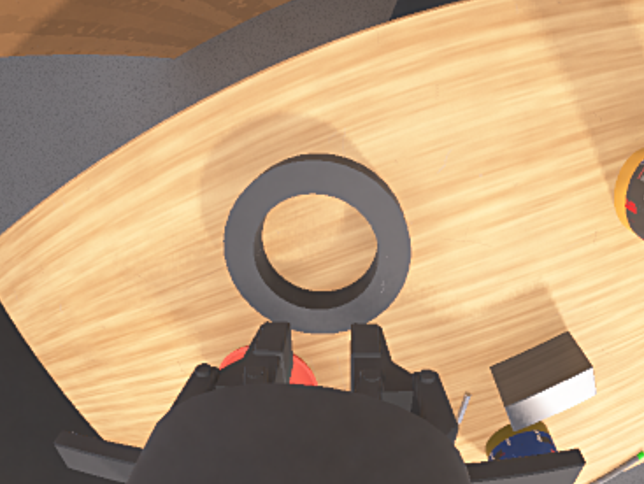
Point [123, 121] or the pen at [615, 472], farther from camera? point [123, 121]
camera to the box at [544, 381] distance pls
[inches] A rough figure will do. around 9 in
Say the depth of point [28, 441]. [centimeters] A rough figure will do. around 42 cm
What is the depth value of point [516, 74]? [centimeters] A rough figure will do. around 21 cm
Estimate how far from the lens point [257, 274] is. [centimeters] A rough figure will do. around 25 cm
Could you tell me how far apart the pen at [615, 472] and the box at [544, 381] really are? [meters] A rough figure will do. around 0.28 m
